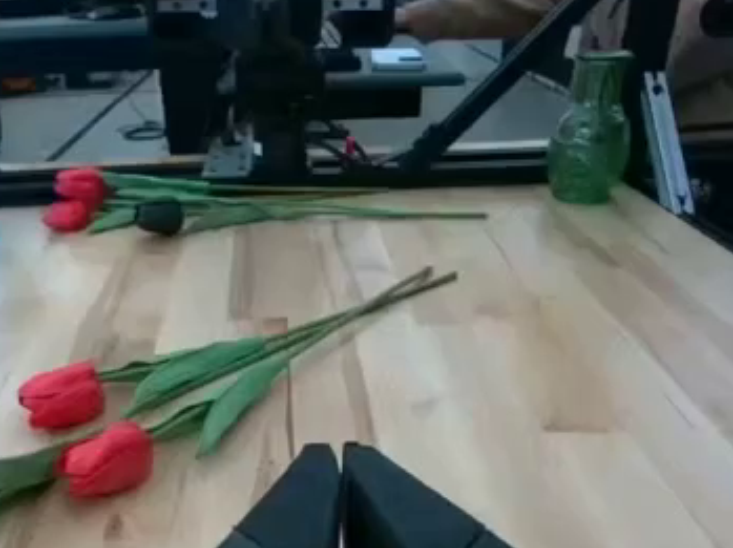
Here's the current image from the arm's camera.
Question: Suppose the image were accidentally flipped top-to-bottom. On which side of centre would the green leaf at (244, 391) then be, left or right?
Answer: left

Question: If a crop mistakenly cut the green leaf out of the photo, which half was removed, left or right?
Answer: left

